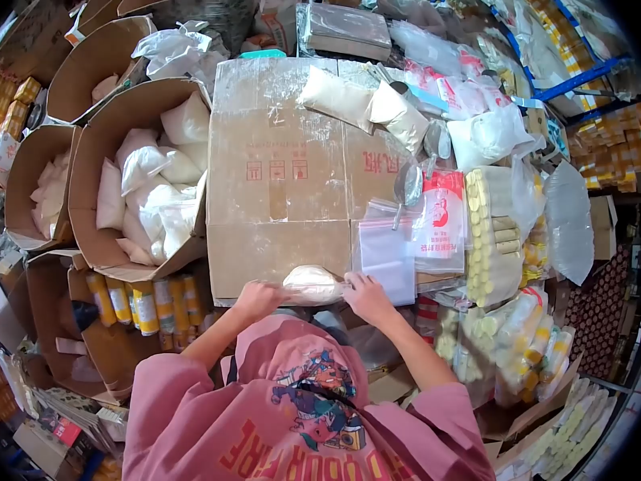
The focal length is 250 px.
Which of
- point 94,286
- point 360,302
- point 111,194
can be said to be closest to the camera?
point 360,302

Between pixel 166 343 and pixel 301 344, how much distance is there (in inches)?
45.36

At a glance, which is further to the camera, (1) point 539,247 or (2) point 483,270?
(1) point 539,247

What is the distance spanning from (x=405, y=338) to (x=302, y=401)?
0.774 feet

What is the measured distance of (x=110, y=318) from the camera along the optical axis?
0.766 m

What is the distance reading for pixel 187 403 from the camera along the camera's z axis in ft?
0.770

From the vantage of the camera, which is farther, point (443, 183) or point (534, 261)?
point (534, 261)

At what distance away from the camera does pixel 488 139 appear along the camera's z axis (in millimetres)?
763

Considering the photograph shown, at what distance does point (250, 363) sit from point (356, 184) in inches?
24.92

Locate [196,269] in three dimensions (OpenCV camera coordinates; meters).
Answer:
(-0.596, 0.141, 1.075)

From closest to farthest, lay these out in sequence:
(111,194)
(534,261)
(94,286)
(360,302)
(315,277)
(360,302), (315,277), (94,286), (111,194), (534,261)

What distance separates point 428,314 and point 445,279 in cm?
55.2

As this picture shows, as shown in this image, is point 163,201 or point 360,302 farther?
point 163,201

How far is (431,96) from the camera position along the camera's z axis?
0.833m

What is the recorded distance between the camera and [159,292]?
2.828 ft

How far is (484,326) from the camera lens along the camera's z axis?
0.880 meters

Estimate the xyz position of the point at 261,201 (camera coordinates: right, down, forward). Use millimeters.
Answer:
(-184, -121, 748)

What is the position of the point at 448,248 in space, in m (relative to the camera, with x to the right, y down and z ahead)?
(0.488, 0.031, 0.849)

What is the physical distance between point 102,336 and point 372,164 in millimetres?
1372

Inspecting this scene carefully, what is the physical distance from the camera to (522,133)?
0.705 meters

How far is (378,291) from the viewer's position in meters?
0.517

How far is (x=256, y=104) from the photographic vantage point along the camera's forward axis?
2.434 ft

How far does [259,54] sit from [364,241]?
1101 millimetres
